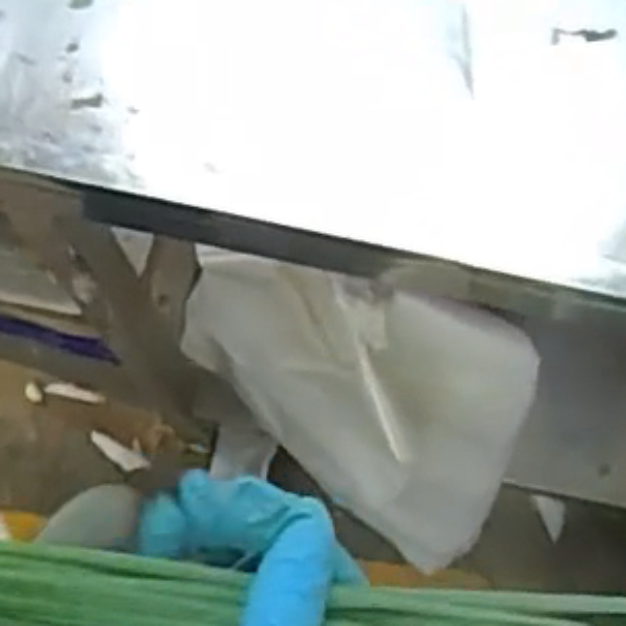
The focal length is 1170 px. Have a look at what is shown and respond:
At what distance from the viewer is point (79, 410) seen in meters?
1.43

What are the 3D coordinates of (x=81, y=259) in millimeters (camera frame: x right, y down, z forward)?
(-181, -41, 950)

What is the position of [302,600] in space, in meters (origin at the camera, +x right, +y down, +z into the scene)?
(-0.003, 0.087, 0.350)

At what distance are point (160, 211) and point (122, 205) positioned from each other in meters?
0.02

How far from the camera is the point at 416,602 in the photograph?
0.36 metres

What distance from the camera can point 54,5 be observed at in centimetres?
68.5

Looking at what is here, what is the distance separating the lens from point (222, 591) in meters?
0.38

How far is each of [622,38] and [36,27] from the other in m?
0.33

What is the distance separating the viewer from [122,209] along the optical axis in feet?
2.10

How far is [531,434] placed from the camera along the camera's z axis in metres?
1.19

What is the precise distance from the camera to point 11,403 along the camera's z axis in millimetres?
1439

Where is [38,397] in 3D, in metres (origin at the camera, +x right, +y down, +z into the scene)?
(-0.326, 0.103, 1.430)

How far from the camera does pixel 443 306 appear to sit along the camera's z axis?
0.78 metres

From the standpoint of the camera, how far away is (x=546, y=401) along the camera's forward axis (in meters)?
1.17
